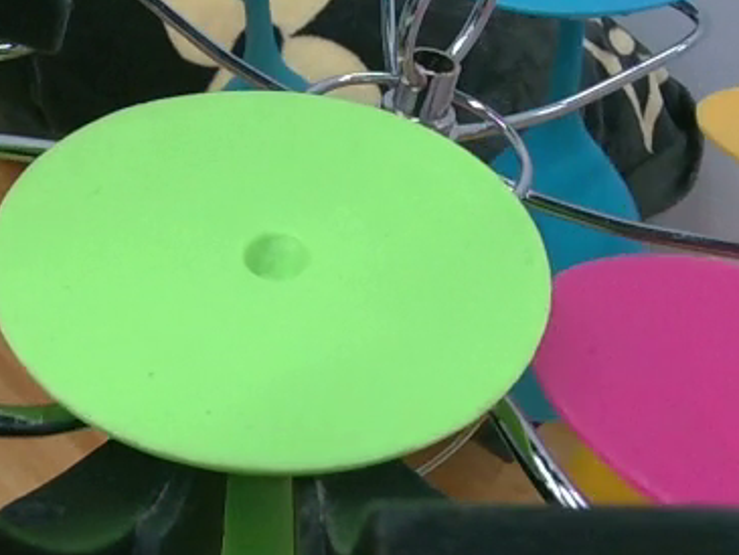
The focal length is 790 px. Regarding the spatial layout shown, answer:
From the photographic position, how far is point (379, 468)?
89mm

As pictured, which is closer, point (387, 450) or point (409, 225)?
point (387, 450)

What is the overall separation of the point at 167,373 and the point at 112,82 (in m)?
0.447

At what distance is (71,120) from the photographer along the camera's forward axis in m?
0.509

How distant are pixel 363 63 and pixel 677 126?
280 mm

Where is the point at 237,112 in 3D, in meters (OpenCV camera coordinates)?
(-0.022, -0.027, 0.127)

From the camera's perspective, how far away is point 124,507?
0.076 meters

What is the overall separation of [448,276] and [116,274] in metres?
0.043

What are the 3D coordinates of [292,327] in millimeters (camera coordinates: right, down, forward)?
(-9, 6, 95)

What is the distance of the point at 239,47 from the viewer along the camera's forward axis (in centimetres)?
44.8

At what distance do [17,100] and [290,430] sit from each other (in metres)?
0.548

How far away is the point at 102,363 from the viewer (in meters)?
0.086

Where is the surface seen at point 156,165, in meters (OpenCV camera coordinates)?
(-0.032, -0.017, 0.115)

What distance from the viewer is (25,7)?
13.8 cm

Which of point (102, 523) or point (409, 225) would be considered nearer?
point (102, 523)

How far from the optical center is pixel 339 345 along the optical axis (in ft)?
0.308

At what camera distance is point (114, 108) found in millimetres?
489

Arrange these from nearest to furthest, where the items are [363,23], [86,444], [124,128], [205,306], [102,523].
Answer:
1. [102,523]
2. [205,306]
3. [124,128]
4. [363,23]
5. [86,444]

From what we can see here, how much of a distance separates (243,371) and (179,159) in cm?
4.2

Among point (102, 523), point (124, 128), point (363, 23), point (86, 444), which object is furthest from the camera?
point (86, 444)

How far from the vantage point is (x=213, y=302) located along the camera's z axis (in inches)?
3.80

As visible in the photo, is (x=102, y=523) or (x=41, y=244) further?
(x=41, y=244)
